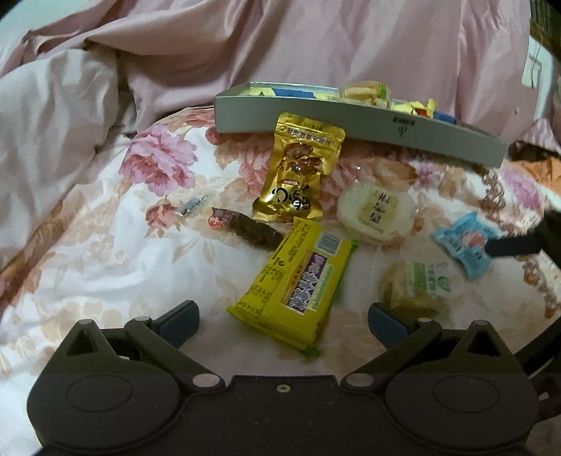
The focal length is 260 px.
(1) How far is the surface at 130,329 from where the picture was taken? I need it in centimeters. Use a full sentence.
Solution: From the viewpoint of this photo, the surface at 130,329 is 8.1 centimeters away.
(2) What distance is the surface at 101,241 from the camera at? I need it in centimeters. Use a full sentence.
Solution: From where the picture was taken, the surface at 101,241 is about 20.2 centimeters away.
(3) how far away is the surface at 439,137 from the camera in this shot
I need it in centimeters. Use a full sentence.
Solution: From where the picture was taken, the surface at 439,137 is about 22.2 centimeters away.
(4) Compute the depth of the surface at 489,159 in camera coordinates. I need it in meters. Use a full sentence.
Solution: Along the camera's viewing axis, the surface at 489,159 is 0.233 meters out.
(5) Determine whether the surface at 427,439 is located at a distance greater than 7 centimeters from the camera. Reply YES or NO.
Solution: NO
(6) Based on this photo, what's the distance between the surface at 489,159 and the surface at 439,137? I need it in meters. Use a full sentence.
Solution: As the crow flies, the surface at 489,159 to the surface at 439,137 is 0.090 meters.
